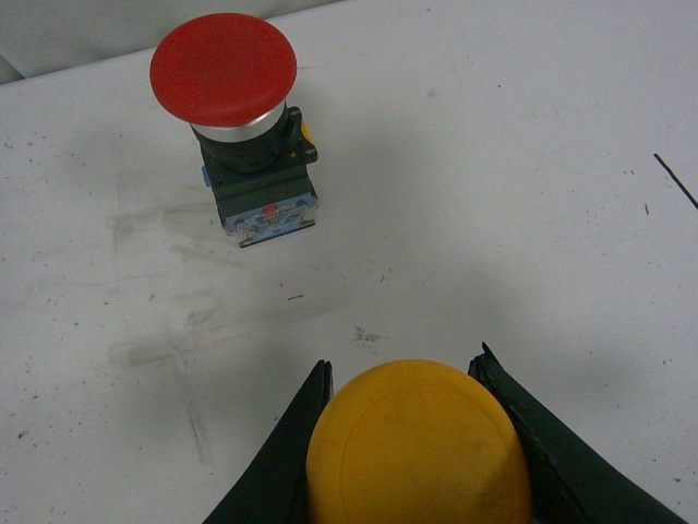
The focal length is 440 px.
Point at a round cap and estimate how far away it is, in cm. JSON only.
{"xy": [224, 68], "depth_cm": 11.4}
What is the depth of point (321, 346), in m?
0.159
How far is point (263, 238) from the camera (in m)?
0.174
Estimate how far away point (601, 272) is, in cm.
17.2
